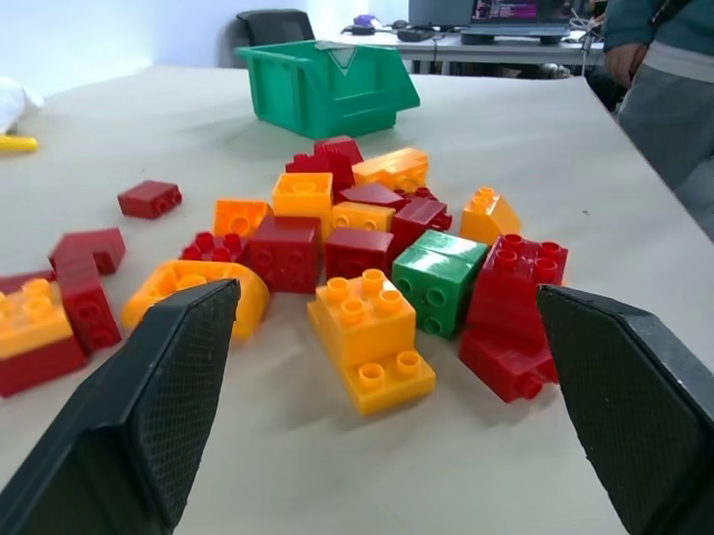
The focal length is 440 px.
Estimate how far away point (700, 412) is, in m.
0.057
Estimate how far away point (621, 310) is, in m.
0.077
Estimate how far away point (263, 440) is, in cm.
15.3
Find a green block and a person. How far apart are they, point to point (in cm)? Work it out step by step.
Green block: pixel (438, 279), depth: about 17.9 cm
Person: pixel (669, 89), depth: about 90.4 cm
Difference in the image plane: about 72.6 cm
Depth difference = 90.4 - 17.9 = 72.5 cm
Distance = sqrt(difference in the image plane^2 + depth difference^2) = sqrt(72.6^2 + 72.5^2) = 102.6 cm
